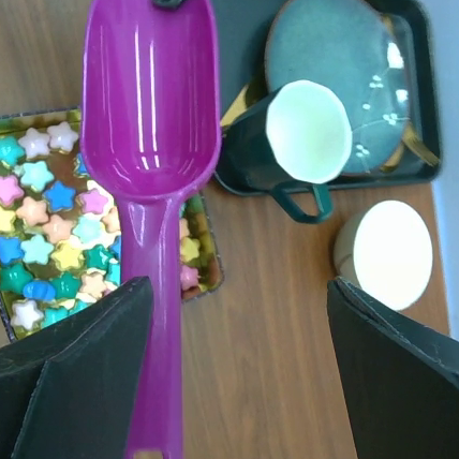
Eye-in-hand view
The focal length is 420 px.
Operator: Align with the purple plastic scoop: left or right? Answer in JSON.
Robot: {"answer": "left"}
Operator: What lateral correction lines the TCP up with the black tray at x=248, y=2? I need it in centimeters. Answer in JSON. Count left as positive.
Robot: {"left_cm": -0.8}
